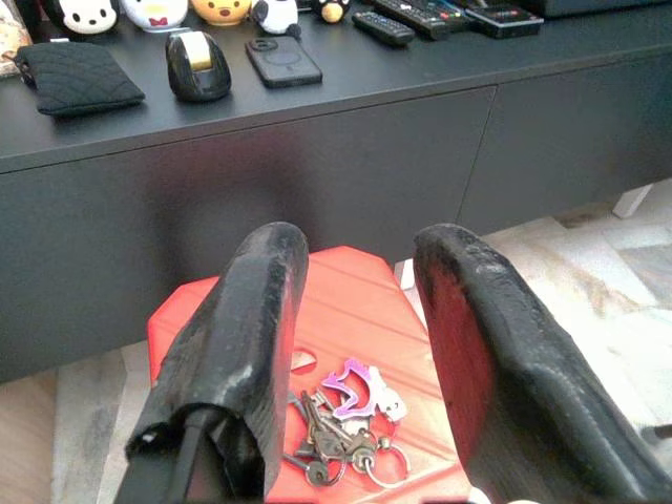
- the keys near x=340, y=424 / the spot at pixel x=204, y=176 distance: 33 cm
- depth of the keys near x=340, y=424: 33 cm
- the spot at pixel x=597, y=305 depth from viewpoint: 101 cm
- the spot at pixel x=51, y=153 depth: 43 cm
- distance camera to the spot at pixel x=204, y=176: 51 cm
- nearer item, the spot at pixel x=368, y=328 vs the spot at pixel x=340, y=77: the spot at pixel x=368, y=328
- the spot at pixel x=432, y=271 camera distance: 9 cm
